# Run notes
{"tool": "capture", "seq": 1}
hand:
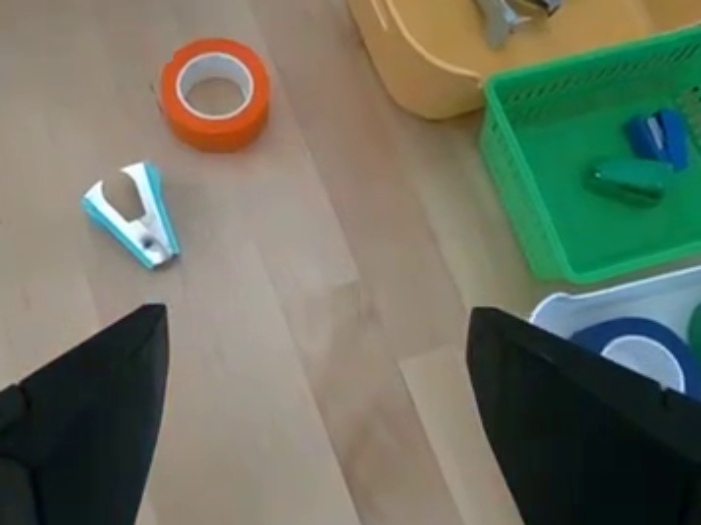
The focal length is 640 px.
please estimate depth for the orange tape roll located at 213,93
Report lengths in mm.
379 mm
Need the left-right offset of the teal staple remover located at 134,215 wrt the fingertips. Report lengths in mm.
left 84 mm
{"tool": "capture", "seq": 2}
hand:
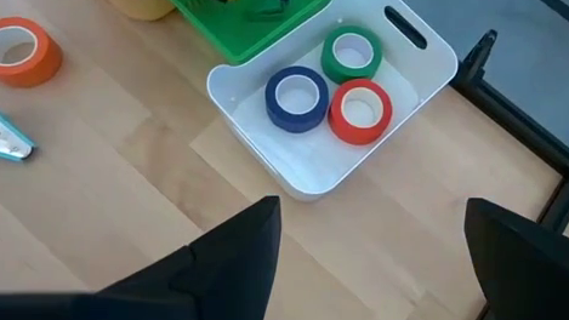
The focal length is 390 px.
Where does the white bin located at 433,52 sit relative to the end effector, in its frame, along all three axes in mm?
right 78 mm, then up 8 mm, then forward 289 mm
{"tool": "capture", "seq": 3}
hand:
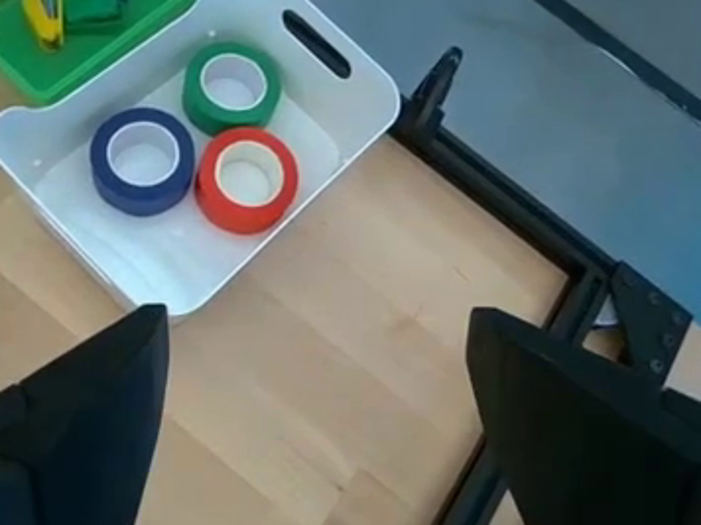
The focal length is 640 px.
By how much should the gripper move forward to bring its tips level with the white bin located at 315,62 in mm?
312 mm
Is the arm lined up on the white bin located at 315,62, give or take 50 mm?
yes
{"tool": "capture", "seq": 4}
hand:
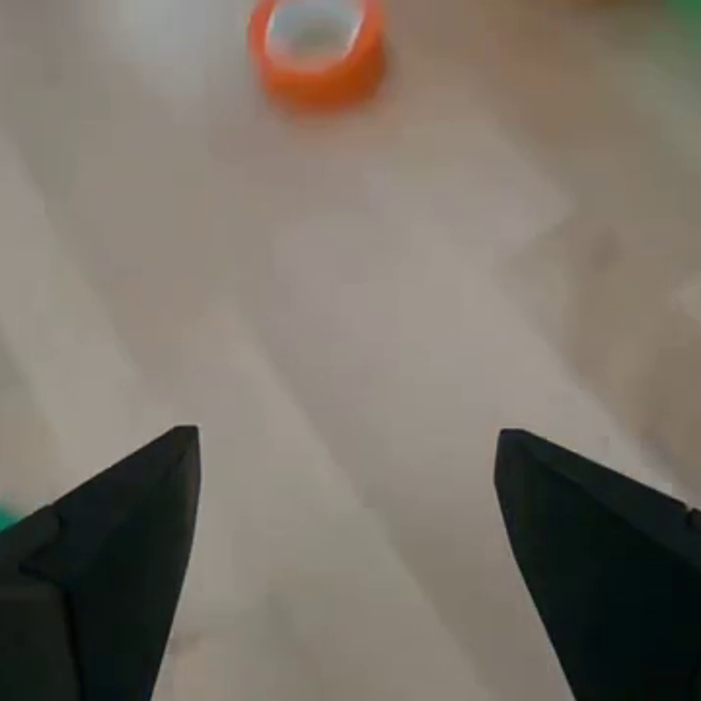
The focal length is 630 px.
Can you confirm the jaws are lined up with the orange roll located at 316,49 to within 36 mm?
no
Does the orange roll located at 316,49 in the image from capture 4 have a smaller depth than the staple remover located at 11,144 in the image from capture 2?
yes
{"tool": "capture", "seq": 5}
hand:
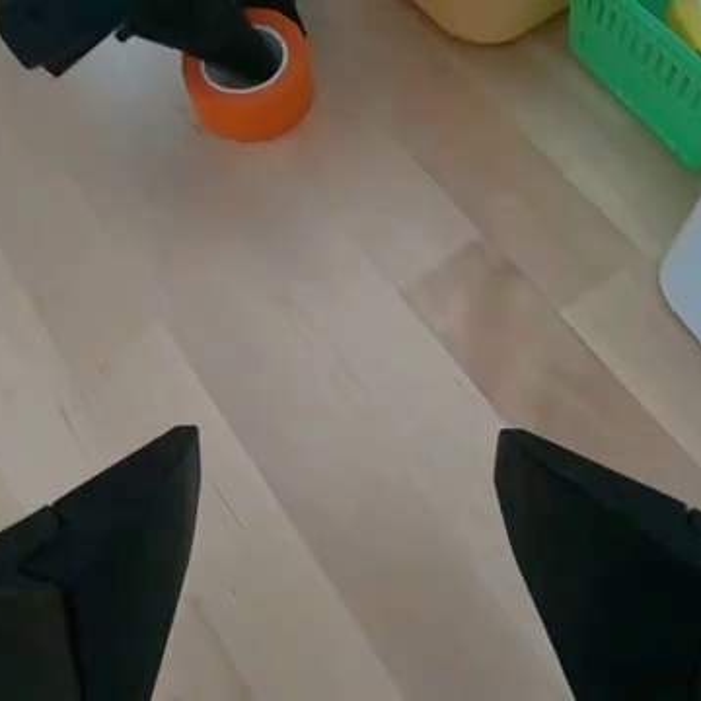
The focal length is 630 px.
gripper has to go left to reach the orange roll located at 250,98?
yes
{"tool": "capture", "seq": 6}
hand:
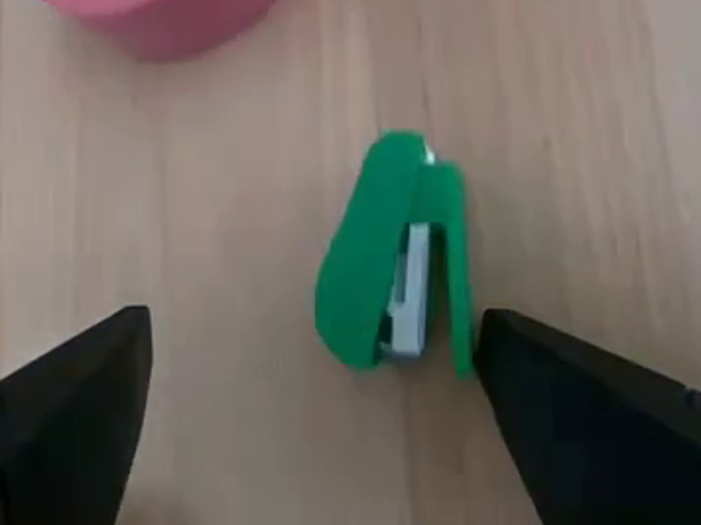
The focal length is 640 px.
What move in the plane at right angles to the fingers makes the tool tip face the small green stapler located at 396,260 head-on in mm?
right 9 mm, then up 17 mm
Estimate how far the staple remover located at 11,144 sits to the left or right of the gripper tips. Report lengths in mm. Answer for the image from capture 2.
left 297 mm
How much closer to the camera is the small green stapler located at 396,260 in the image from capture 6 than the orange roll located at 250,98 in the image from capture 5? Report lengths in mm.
196 mm
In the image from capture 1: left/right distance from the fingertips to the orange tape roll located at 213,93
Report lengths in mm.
left 41 mm
